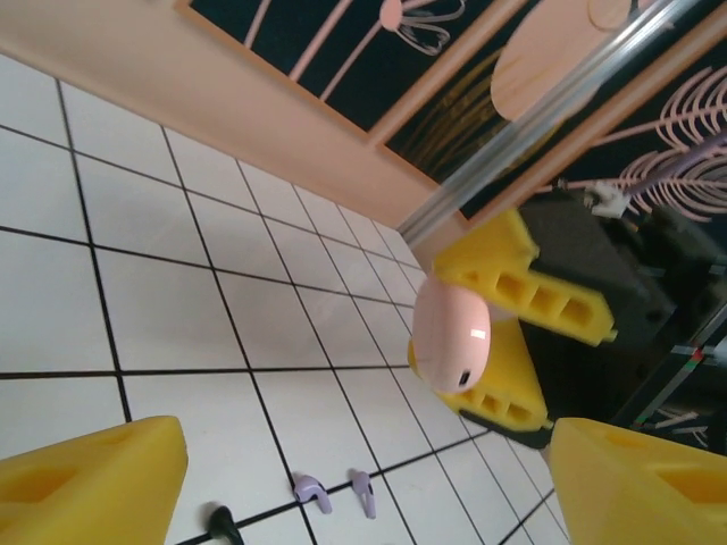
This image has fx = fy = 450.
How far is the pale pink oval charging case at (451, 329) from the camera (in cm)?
17.2
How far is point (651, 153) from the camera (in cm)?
71.1
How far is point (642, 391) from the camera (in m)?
0.164
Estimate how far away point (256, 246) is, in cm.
46.1
